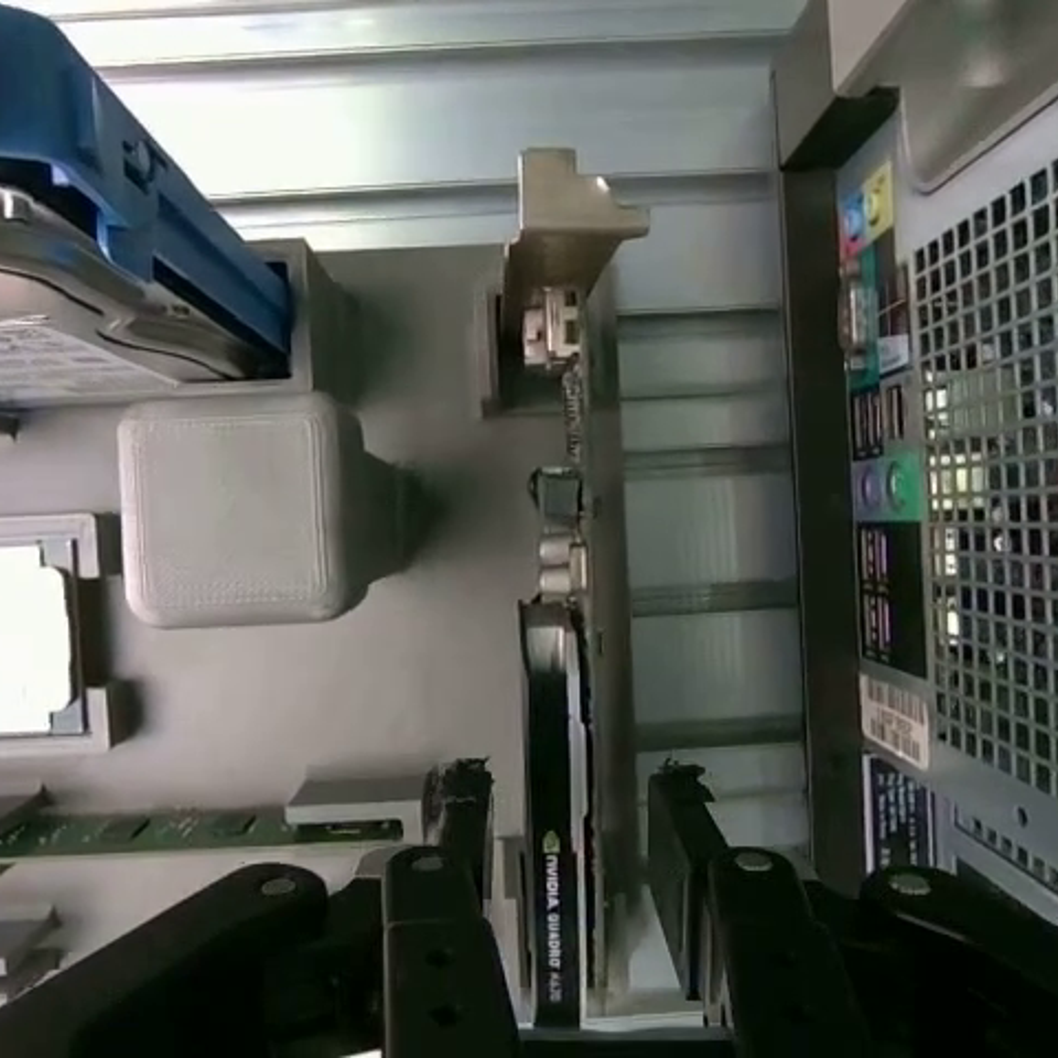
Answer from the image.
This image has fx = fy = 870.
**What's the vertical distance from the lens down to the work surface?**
about 24.8 cm

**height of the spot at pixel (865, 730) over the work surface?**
about 1.5 cm

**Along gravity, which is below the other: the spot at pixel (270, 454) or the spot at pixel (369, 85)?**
the spot at pixel (369, 85)

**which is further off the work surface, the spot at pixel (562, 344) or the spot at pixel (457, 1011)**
the spot at pixel (457, 1011)

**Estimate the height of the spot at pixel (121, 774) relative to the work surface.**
about 0.0 cm

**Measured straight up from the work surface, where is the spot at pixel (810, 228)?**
about 1.5 cm

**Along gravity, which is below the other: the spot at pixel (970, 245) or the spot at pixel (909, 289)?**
the spot at pixel (909, 289)

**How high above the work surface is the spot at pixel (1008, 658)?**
about 8.4 cm

